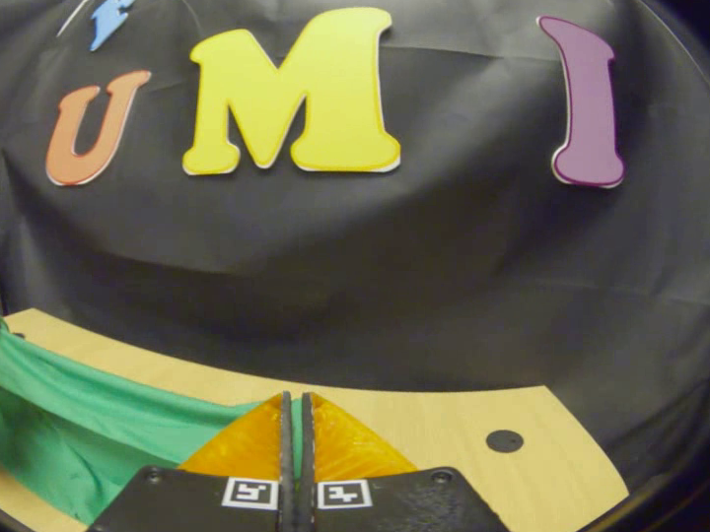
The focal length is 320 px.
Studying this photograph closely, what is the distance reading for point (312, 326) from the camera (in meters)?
0.467

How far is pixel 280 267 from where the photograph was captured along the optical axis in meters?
0.444

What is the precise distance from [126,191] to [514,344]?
2.376ft

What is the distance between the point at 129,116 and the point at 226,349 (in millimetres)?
549

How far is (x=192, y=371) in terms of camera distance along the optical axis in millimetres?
446

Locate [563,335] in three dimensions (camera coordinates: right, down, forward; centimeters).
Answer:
(34.6, 12.7, 41.7)

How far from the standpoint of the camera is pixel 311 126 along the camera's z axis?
396 mm

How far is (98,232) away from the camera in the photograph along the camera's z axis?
17.99 inches

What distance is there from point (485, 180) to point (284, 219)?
28.2 cm

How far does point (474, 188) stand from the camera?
381 mm

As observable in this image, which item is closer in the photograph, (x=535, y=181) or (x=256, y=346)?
(x=535, y=181)

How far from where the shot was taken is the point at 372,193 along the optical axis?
404 mm

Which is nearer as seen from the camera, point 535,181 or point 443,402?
point 535,181

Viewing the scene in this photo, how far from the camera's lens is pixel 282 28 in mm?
368

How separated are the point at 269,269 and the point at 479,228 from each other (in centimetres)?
30.4

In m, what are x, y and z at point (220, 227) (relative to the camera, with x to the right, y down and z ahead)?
(-0.202, -0.067, 0.440)

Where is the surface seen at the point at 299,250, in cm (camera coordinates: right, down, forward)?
(-7.7, -2.4, 43.4)

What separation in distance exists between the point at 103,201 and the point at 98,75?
41.2cm

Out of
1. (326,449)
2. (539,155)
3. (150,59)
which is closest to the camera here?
(326,449)

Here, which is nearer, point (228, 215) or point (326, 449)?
point (326, 449)

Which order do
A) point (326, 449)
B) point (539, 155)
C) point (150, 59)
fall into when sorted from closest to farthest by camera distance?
point (326, 449) → point (539, 155) → point (150, 59)

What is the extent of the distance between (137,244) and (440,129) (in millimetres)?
530

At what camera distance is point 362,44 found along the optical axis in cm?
35.6
